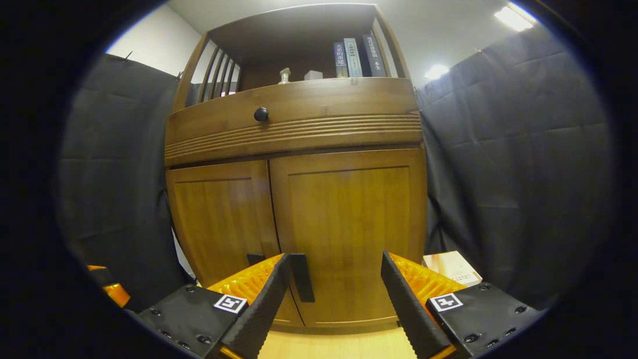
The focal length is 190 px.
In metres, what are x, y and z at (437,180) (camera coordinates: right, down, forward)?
(0.793, 0.008, 1.068)

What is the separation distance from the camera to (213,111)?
1.022 ft

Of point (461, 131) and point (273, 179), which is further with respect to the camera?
point (461, 131)

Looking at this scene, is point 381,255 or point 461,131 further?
point 461,131

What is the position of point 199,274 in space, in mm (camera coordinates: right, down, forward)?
(-305, 265, 335)

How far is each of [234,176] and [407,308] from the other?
0.32 metres

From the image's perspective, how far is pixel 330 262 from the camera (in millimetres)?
314

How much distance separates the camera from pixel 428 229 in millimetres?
1042

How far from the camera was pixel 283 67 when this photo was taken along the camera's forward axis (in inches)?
22.04

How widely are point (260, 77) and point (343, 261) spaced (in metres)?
0.70

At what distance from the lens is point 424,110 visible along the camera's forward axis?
3.846ft

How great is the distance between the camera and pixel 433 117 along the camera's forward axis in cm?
107.0

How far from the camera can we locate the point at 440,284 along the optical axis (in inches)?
3.01

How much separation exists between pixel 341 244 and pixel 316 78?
1.768 feet

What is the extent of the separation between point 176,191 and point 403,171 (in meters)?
0.46

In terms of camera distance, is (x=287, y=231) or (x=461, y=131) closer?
(x=287, y=231)

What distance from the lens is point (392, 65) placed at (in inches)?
14.47

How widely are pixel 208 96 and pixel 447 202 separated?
52.79 inches

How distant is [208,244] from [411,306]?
39.0cm

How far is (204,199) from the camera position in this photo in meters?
0.31

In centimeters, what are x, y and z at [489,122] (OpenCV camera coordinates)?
(82.8, -32.4, 58.3)
